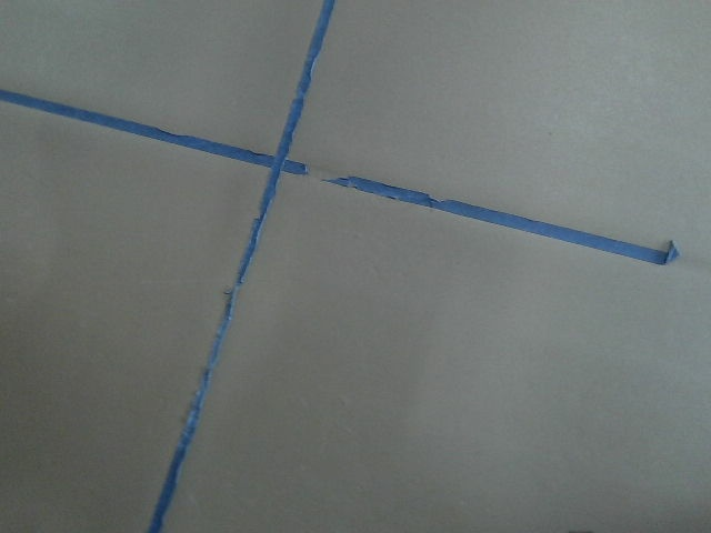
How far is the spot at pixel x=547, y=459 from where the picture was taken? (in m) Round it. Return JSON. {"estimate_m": 0.36}
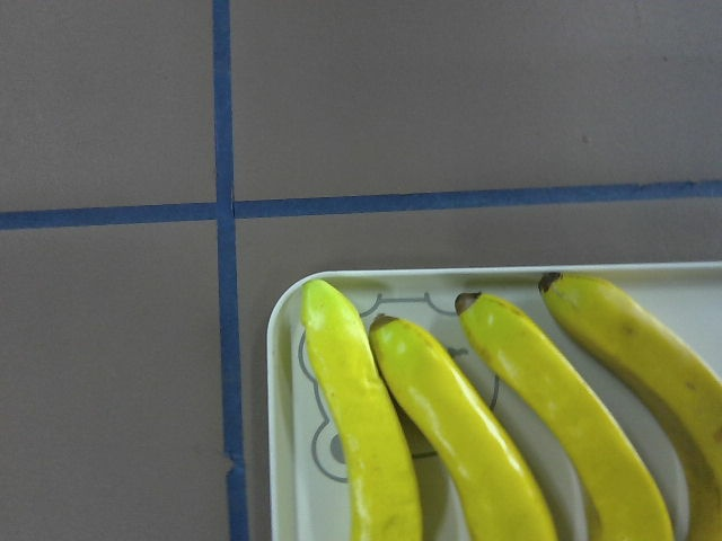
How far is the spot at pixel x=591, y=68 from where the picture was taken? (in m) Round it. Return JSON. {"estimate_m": 0.31}
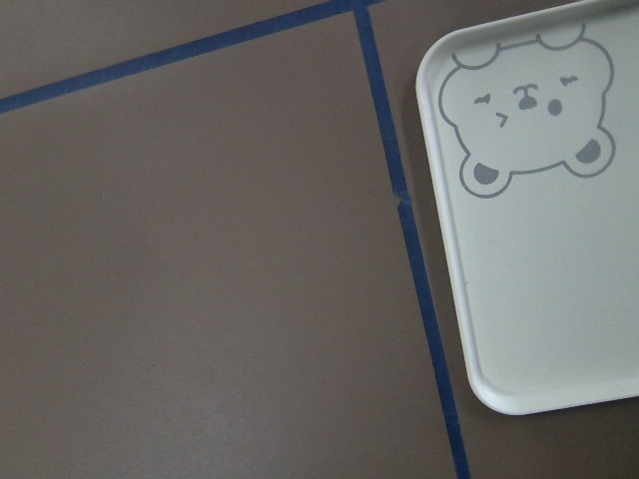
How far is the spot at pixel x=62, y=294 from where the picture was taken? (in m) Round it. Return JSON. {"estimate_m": 0.36}
